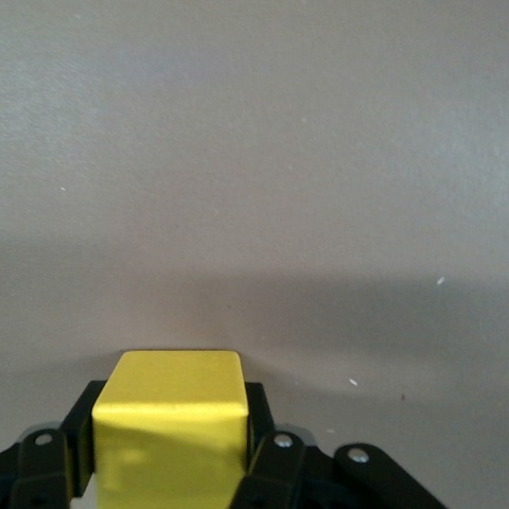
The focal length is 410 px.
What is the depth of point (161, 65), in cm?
16.4
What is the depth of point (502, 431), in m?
0.178
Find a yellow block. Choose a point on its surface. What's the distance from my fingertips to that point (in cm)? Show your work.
Where the fingertips would meet: at (178, 405), depth ≈ 16.4 cm
Yellow block: at (171, 408), depth ≈ 13.1 cm
Forward = object depth - fingertip depth = 13.1 - 16.4 = -3.3 cm
Right of the fingertips ≈ 0.0 cm
Down from the fingertips ≈ -1.1 cm
Distance = √(forward² + right² + down²) = √((-3.3)² + 0.0² + (-1.1)²) = 3.5 cm
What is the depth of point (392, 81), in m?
0.161
